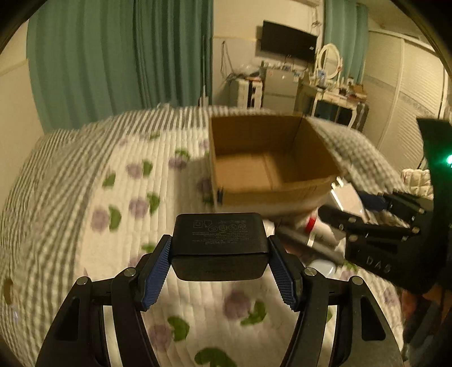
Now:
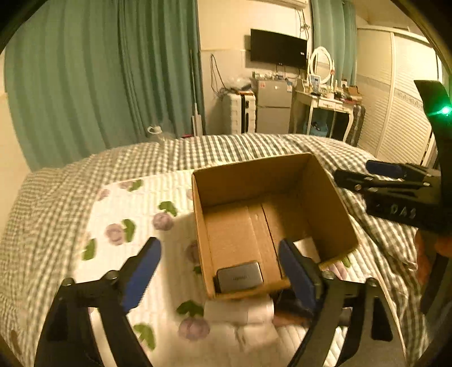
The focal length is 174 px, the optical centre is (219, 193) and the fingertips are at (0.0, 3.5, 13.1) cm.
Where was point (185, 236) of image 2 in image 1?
[197, 174]
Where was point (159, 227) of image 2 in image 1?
[174, 166]
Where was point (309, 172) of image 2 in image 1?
[301, 132]
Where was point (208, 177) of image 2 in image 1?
[221, 124]
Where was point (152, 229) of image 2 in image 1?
[168, 168]
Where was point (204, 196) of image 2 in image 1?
[217, 140]
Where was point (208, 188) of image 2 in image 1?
[220, 134]
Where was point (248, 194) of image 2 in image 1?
[252, 145]
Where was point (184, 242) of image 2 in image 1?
[196, 178]
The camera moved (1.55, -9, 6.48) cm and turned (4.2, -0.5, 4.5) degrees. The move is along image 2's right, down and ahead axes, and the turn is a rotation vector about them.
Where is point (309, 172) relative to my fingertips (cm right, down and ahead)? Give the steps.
In image 1: (301, 132)
Lens distortion: too large to triangulate
Depth by eye ≈ 29.5 cm
Right of the camera ≈ 17.1 cm
Down from the camera ≈ -3.9 cm
Offset = (right, down, depth) − fingertips = (17.1, -3.9, 29.5) − (0.0, 3.5, 13.1) = (17.1, -7.4, 16.4) cm
Would the fingertips close on that exact spot? no
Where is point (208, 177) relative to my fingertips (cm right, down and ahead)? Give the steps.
In image 1: (221, 124)
Lens distortion: too large to triangulate
Depth by eye ≈ 27.7 cm
Right of the camera = (x − centre x) × depth ÷ focal length = (208 − 219) × 27.7 ÷ 174 = -1.8 cm
Down from the camera = (y − centre y) × depth ÷ focal length = (177 − 193) × 27.7 ÷ 174 = -2.5 cm
Offset = (right, down, depth) − fingertips = (-1.8, -2.5, 27.7) − (0.0, 3.5, 13.1) = (-1.8, -6.0, 14.6) cm
Would the fingertips close on that exact spot? no
